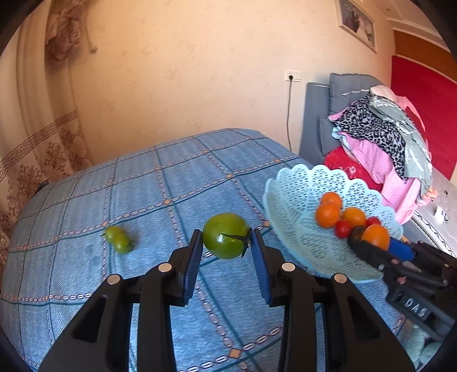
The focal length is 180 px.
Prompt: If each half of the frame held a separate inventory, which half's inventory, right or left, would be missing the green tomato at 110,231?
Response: Right.

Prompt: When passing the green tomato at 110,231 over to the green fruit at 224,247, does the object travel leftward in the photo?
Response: No.

